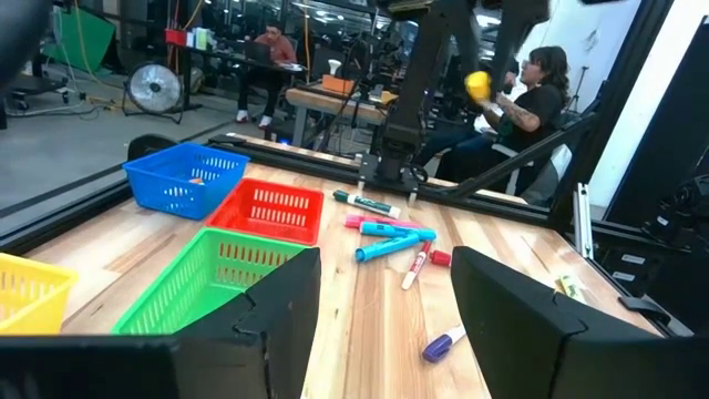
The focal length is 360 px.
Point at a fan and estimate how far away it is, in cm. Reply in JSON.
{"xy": [153, 84], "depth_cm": 347.2}
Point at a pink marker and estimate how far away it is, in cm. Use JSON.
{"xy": [352, 222], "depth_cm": 55.5}
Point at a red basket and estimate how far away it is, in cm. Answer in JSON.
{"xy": [267, 210], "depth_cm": 50.6}
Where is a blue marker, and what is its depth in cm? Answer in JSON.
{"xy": [394, 244], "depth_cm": 49.9}
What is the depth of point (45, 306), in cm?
23.1
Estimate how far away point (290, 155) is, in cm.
77.6
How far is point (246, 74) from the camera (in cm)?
358.4
